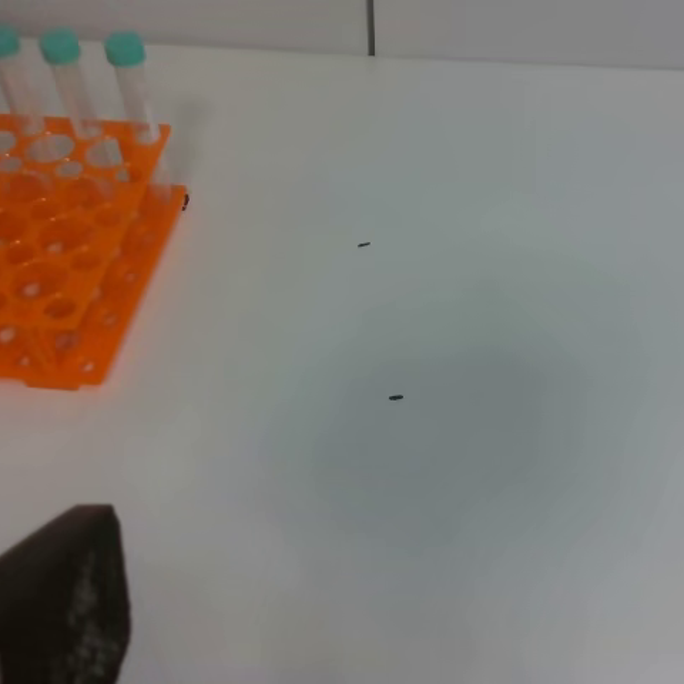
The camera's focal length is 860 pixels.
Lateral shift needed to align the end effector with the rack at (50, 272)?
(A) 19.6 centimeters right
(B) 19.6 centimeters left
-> B
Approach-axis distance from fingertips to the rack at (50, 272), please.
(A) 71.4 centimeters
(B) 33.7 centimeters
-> B
